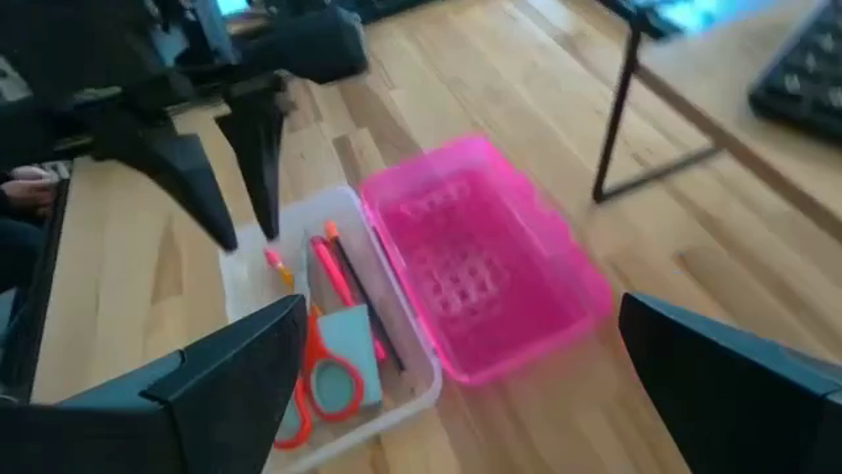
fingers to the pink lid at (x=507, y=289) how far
roughly 9.9 inches
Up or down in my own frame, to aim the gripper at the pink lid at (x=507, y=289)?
down
